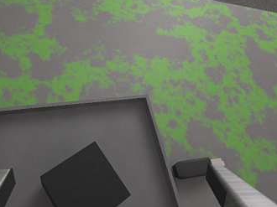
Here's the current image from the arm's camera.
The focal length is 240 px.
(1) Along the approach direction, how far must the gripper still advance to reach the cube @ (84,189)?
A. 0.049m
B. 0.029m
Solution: B.
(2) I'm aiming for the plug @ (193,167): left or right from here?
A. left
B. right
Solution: B.
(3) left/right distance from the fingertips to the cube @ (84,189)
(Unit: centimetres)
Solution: left by 1.8cm
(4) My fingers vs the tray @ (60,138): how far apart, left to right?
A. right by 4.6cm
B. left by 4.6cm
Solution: B.
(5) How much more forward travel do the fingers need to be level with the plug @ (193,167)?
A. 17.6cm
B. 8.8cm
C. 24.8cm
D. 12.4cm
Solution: B.
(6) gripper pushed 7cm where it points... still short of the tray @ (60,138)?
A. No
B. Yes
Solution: B.
